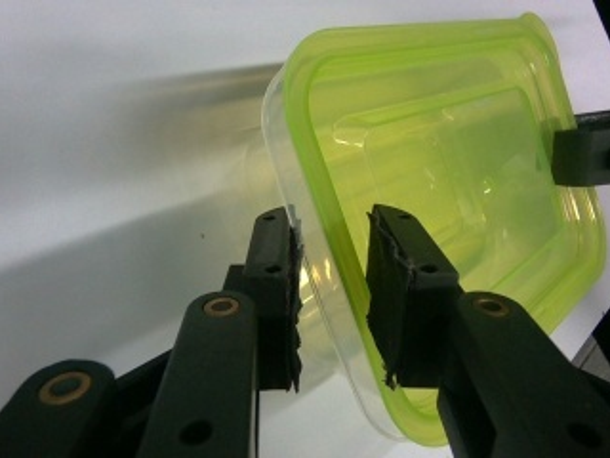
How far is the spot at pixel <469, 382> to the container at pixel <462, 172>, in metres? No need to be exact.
They're about 0.13 m apart.
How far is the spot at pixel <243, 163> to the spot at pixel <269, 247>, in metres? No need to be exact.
They're about 0.07 m apart.
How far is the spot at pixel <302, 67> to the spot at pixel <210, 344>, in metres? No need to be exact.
They're about 0.07 m apart.
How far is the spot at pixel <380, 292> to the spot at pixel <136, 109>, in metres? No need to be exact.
They're about 0.10 m apart.
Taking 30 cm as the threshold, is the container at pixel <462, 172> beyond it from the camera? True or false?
False
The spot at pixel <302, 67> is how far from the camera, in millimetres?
About 97 mm from the camera.
